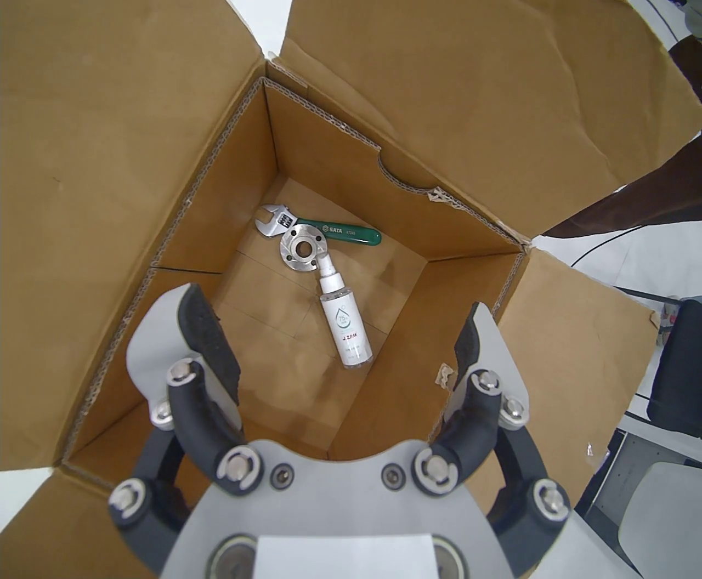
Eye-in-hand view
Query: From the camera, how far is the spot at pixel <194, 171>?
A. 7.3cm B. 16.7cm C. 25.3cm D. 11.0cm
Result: B
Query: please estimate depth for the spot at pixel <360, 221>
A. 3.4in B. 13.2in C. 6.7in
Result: B
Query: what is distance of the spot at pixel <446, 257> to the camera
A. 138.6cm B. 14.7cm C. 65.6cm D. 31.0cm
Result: D
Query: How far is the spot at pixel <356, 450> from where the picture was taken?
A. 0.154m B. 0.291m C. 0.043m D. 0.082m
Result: B
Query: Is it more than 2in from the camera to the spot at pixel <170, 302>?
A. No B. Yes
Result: B
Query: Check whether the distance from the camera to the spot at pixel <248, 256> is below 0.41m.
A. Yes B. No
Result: A
